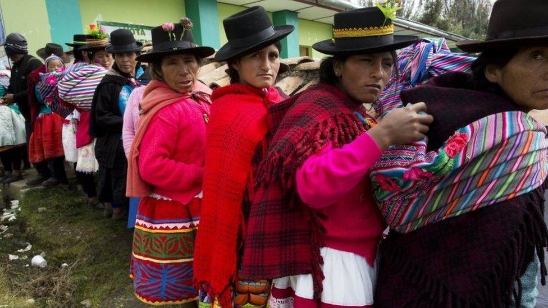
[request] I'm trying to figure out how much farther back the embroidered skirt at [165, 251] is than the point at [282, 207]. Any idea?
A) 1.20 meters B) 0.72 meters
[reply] B
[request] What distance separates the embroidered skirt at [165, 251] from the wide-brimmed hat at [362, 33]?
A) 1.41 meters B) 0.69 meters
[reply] A
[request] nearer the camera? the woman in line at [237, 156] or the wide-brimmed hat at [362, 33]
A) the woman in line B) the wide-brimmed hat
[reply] B
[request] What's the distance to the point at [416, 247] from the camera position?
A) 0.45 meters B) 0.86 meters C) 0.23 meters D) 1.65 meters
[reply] D
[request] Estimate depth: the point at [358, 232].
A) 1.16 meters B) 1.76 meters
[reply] B
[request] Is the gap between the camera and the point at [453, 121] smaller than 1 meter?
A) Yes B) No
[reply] B
